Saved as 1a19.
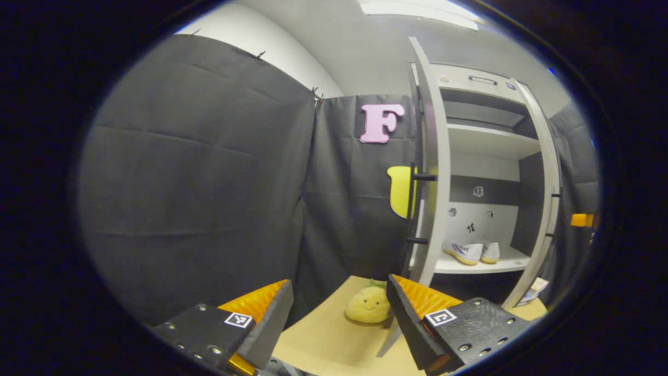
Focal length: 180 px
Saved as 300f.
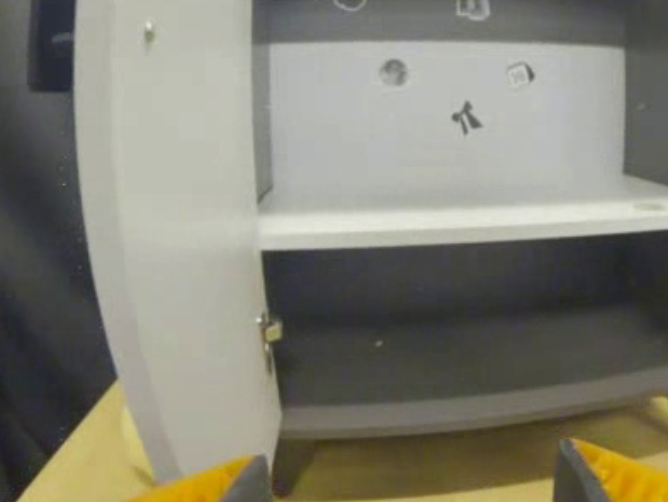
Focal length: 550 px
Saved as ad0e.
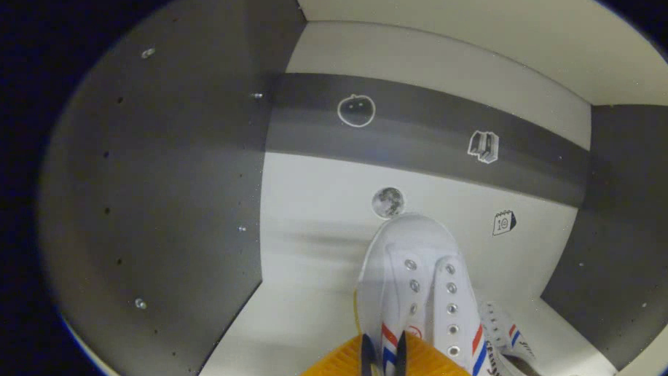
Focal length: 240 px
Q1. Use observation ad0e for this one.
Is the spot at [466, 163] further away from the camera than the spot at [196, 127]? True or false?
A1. true

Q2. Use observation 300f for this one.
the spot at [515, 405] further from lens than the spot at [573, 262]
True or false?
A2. false

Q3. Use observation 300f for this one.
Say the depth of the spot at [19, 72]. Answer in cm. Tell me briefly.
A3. About 73.2 cm from the camera.

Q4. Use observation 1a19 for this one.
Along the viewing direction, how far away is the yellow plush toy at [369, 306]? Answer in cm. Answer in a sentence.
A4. The depth is 53.7 cm.

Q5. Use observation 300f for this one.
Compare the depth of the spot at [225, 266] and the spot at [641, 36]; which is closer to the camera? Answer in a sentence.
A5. That's the spot at [225, 266].

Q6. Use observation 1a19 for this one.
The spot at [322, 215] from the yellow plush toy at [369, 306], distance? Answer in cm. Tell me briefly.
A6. Just about 67.0 cm.

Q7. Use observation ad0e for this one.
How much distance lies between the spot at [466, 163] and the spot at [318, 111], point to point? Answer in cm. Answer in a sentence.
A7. It comes to 20.0 cm.

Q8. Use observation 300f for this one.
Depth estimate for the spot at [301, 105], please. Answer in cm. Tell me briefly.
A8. Somewhere near 64.0 cm.

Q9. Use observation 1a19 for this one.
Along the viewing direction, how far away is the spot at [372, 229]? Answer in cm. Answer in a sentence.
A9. It's about 95.7 cm away.

